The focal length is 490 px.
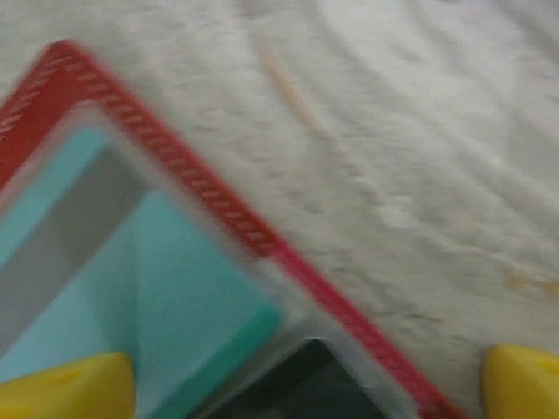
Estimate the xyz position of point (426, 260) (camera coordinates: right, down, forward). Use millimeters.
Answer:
(29, 10, 94)

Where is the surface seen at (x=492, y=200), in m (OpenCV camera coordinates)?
(0.040, -0.002, 0.090)

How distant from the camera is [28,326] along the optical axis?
10.7 centimetres

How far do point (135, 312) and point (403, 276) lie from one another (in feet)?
0.180

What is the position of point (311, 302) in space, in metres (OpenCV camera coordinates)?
(0.007, 0.019, 0.100)

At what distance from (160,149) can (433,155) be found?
55 millimetres

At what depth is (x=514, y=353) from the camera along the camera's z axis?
0.276ft

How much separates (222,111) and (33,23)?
46 mm

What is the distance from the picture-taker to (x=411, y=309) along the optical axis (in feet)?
0.315

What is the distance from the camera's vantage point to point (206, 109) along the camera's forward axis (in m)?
0.098

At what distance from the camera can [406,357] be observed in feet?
0.320

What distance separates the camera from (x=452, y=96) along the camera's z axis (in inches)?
3.51

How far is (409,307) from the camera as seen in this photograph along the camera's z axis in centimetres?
9.6

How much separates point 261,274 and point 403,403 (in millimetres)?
38

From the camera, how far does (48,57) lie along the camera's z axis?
0.103 metres

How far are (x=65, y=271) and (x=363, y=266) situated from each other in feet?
0.204

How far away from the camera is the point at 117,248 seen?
0.102m

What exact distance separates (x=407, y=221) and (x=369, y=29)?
0.038 metres
